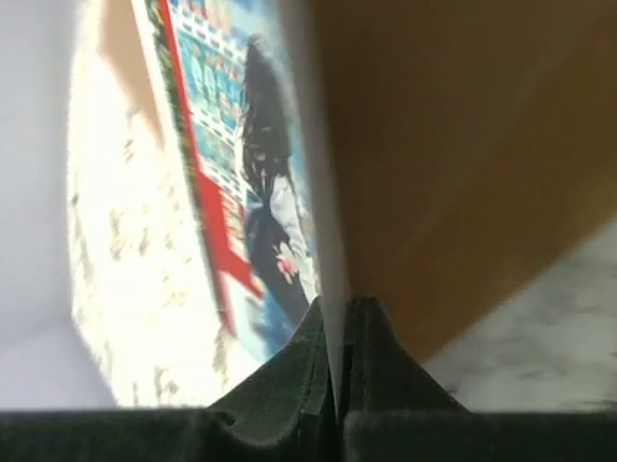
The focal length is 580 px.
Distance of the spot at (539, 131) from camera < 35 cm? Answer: yep
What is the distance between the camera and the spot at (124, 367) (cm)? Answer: 74.2
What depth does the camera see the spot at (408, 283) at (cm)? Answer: 24.3
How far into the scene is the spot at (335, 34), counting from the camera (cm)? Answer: 22.5
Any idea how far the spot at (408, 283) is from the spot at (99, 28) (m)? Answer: 0.308
